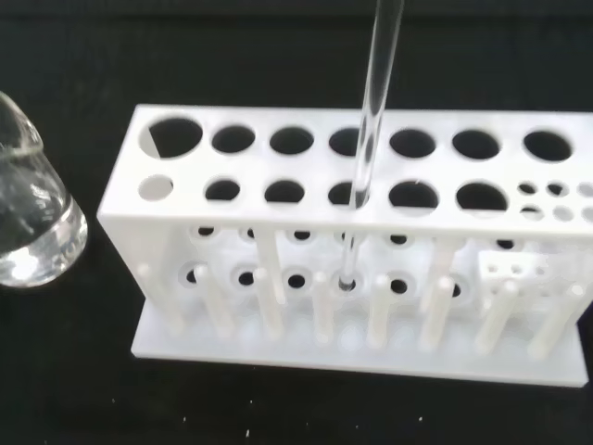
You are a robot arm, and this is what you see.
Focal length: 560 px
Which is the more faraway one, the rack at column 316, row 169 or the spot at column 238, row 67?
spot at column 238, row 67
Tell me how far into the scene the rod at column 371, row 120 sits, measured from the camera. I need it in cm. Just the number.
20.6
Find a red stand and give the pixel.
No red stand in this image.
